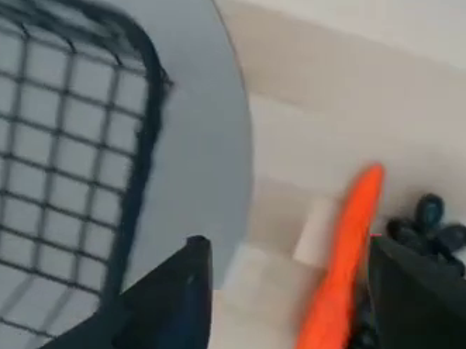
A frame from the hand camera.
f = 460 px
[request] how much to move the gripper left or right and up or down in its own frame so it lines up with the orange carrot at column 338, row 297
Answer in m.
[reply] Right 0.044 meters, down 0.105 meters.
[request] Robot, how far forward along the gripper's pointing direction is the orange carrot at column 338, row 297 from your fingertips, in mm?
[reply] ~135 millimeters.
